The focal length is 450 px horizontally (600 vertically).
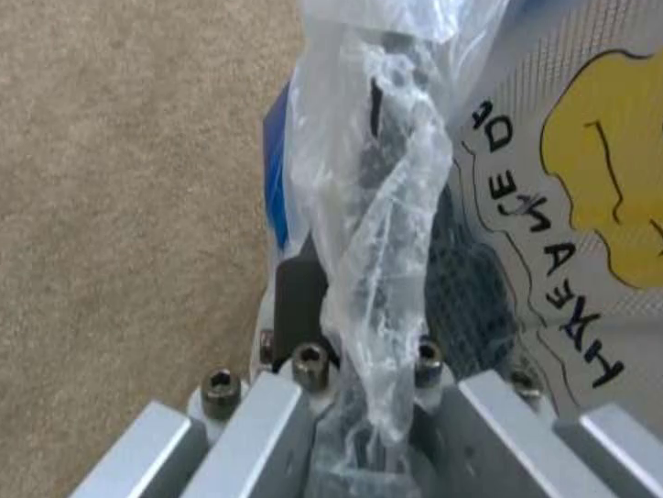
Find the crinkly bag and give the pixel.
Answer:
[374, 196]

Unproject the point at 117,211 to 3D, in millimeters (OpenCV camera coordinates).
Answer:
(-177, -23, 355)

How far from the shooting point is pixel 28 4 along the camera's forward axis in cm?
37.3

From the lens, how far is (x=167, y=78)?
39.0 cm

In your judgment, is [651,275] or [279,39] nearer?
[651,275]

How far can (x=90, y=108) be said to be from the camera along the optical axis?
367 millimetres

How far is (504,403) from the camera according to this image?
0.087m

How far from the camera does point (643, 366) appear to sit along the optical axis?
0.215 metres

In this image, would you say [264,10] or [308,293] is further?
[264,10]

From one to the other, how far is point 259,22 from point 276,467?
0.398 m

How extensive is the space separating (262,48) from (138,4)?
0.118 m

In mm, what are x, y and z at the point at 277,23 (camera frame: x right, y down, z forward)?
(-52, -163, 428)

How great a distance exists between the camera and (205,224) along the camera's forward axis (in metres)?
0.371

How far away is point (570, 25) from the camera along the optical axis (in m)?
0.188

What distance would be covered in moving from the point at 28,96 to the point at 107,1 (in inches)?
3.79

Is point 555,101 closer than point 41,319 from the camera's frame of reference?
Yes

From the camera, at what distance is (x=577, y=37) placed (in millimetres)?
190

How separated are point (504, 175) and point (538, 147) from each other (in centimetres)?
2.2
